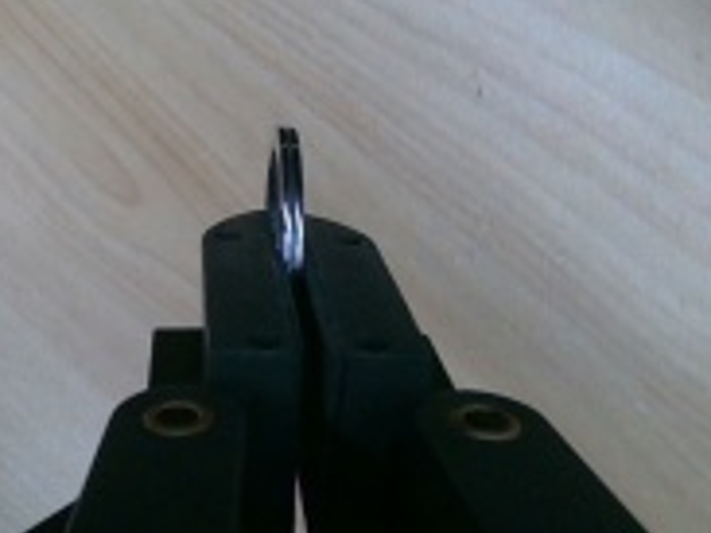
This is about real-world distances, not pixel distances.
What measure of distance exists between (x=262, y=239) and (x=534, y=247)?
0.434 ft

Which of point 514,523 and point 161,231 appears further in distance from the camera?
point 161,231

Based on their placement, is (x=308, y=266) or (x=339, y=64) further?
(x=339, y=64)

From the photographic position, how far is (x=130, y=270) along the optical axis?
0.214 m

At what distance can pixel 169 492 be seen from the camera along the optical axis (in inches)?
2.48

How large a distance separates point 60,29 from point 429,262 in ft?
0.374

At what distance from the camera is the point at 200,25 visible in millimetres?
217

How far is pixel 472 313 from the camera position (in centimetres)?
22.4

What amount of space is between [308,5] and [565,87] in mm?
69

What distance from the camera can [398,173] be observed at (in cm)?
22.2

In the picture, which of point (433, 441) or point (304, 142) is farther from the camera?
point (304, 142)

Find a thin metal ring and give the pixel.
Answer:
[285,188]

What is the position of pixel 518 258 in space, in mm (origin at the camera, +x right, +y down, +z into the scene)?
(40, -2, 225)

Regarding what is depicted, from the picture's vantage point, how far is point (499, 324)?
225mm

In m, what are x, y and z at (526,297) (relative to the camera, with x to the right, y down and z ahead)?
(0.042, 0.008, 0.226)

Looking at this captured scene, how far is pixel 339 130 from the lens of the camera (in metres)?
0.221

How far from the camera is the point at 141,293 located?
0.214 m
